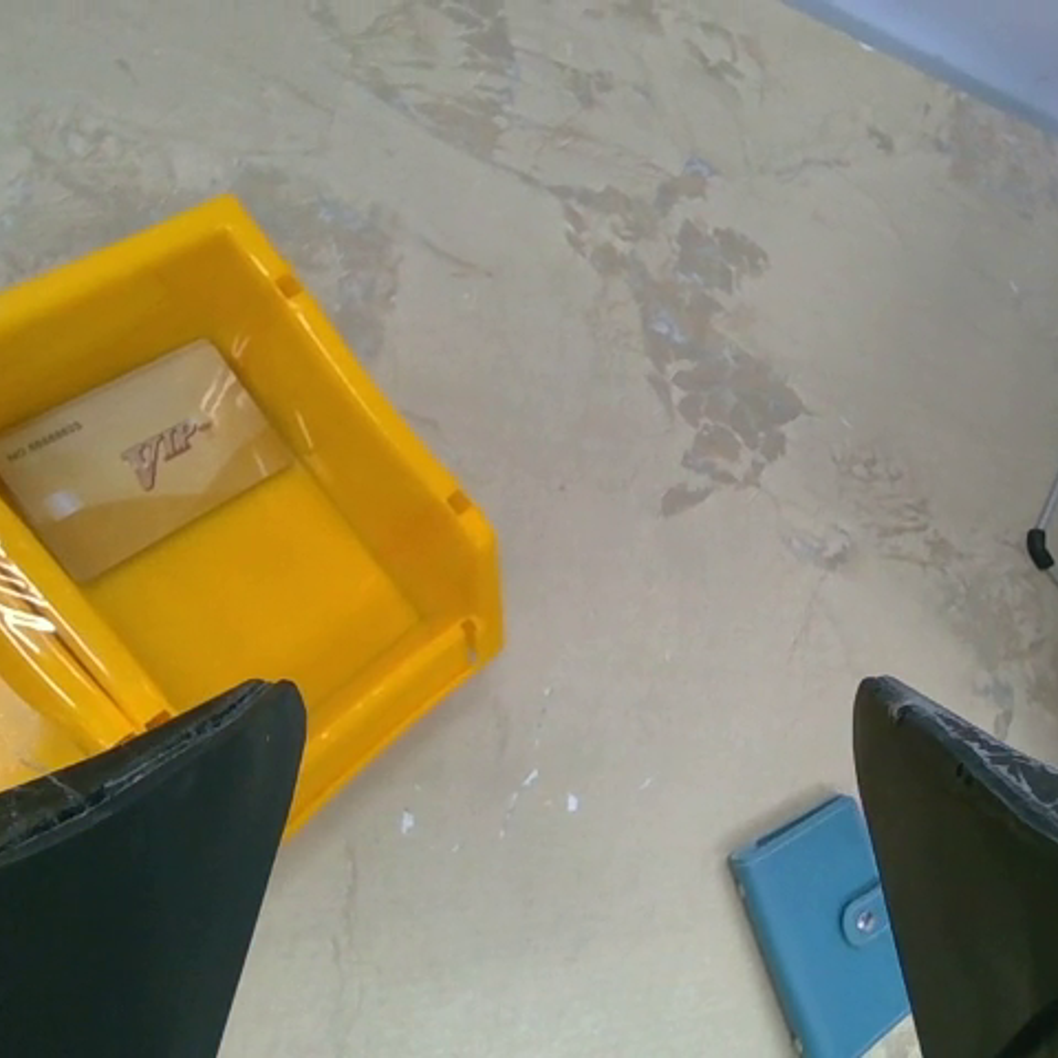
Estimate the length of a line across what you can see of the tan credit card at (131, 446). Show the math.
Physical size ≈ 5.6 cm
Opposite edges: (98, 389), (179, 528)
Size in pixels = √((179 − 98)² + (528 − 389)²) = 161 px
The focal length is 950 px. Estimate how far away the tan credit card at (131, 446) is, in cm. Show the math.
Depth = focal length × physical size / size in pixels = 950 × 5.6 / 161 = 33.0 cm
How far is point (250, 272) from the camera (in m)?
0.30
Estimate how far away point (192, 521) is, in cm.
34.3
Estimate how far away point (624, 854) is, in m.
0.41
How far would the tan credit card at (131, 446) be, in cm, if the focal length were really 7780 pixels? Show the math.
Depth = focal length × physical size / size in pixels = 7780 × 5.6 / 161 = 270.6 cm
